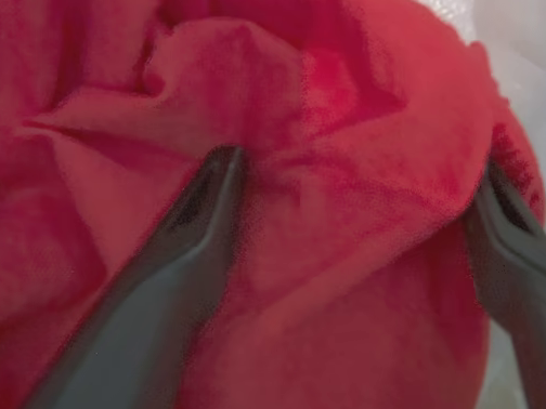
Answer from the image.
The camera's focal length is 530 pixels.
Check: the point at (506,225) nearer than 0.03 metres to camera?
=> No.
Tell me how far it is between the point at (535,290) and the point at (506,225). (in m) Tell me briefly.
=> Around 0.013 metres, point to point.
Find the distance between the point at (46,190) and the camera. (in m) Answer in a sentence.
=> That's 0.104 metres.
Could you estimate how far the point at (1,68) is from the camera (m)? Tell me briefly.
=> Maybe 0.100 metres.
